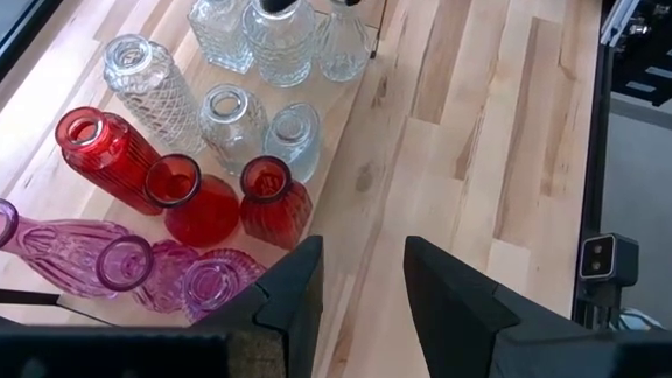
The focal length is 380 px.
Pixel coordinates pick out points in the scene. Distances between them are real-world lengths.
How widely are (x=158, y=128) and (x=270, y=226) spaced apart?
13.5cm

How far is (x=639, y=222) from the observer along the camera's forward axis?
1347 millimetres

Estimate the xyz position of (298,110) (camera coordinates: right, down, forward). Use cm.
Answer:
(-3.4, -7.0, 33.6)

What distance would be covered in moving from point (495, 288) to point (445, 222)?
0.367 m

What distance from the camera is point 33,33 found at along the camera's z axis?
49.6 cm

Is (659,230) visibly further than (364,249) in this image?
Yes

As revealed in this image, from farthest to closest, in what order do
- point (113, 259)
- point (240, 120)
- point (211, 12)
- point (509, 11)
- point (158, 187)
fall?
1. point (509, 11)
2. point (211, 12)
3. point (240, 120)
4. point (158, 187)
5. point (113, 259)

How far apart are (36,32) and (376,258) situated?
0.536 m

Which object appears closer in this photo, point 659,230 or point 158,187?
point 158,187

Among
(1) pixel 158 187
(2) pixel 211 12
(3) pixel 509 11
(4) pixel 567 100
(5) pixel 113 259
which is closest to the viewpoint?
(5) pixel 113 259

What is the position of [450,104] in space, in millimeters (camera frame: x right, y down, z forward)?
(146, -108, 481)

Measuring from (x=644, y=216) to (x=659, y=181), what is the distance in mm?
170

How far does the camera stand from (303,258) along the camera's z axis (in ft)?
0.286

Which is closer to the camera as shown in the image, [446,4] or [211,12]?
[211,12]

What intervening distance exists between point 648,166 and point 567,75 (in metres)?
1.277

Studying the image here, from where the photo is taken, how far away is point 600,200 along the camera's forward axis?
441 millimetres

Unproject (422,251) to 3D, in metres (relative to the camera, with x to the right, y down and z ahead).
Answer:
(0.021, 0.015, 0.092)

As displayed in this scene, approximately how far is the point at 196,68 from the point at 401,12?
0.961 feet

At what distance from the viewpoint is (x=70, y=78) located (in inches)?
18.76

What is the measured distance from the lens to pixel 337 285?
401 mm

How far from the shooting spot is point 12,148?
17.35 inches

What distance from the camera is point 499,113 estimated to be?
47.8cm

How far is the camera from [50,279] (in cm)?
28.2
